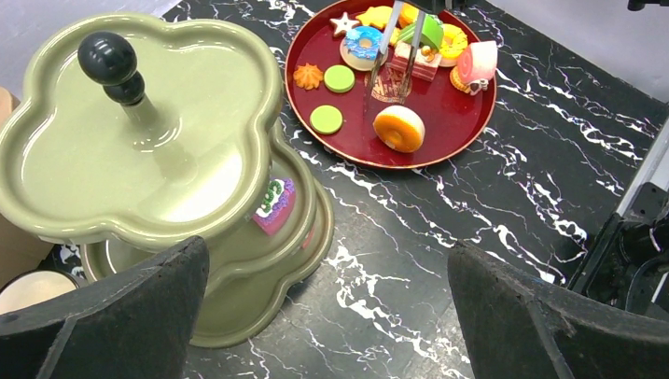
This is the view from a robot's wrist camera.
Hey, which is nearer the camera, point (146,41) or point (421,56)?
point (146,41)
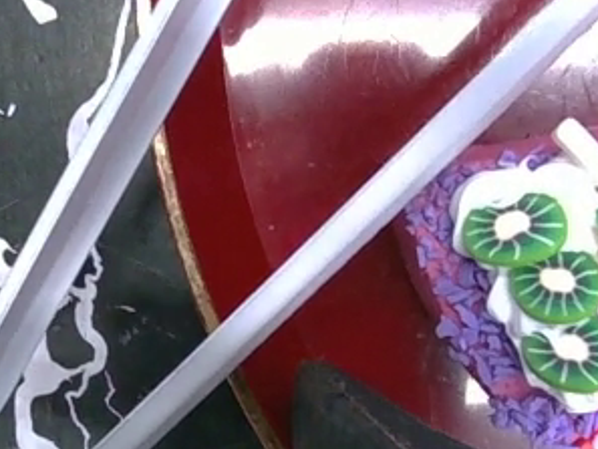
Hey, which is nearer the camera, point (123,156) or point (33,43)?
point (123,156)
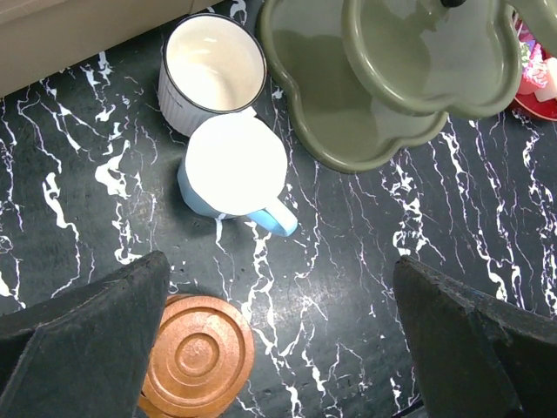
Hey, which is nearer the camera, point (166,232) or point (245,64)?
point (245,64)
